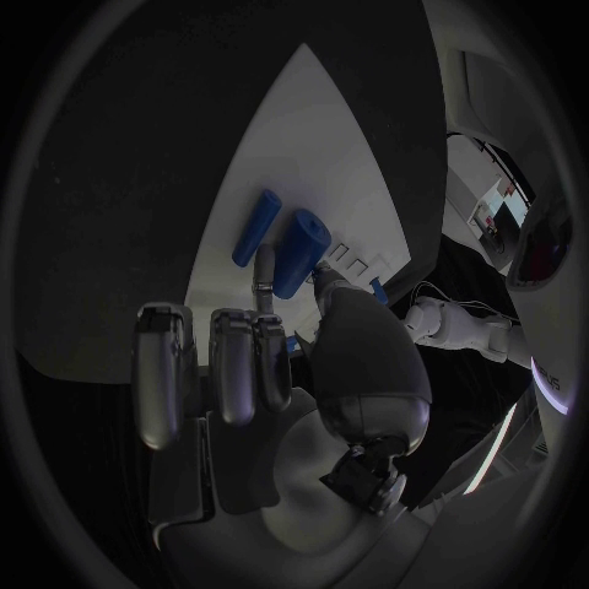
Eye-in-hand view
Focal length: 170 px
range to the blue cylinder at (300, 249):
115 millimeters.
depth at pixel (147, 221):
83 millimeters.
pixel (330, 199) camera range:
128 millimeters.
pixel (147, 221) → the blue cylinder at (300, 249) length:
109 millimeters.
larger camera distance pixel (253, 178) or pixel (180, 281):
Pixel (180, 281).
